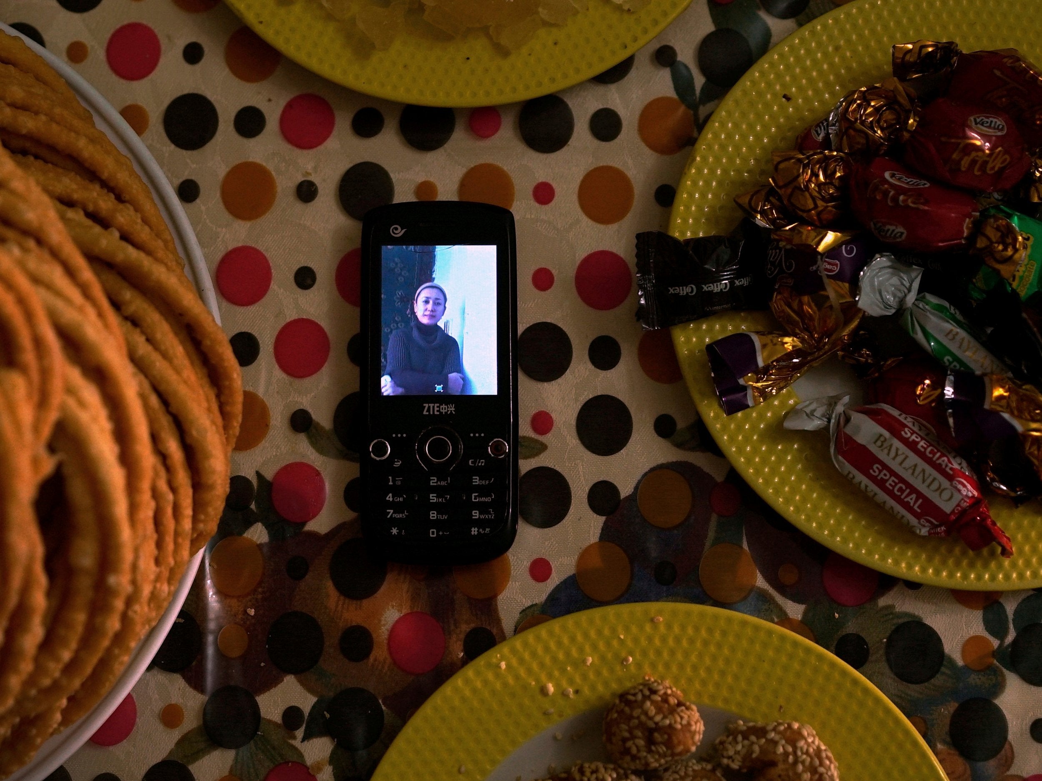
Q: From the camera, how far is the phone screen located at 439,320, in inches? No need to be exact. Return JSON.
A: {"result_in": 13}
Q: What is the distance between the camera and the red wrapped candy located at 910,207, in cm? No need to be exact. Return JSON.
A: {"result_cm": 31}
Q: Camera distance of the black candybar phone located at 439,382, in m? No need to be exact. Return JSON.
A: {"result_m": 0.33}
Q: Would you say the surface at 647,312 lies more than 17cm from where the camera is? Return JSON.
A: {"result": true}
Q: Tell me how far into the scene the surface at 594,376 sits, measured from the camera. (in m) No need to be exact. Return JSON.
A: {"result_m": 0.34}
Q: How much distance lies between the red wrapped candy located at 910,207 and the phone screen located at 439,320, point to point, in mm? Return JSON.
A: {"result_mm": 142}
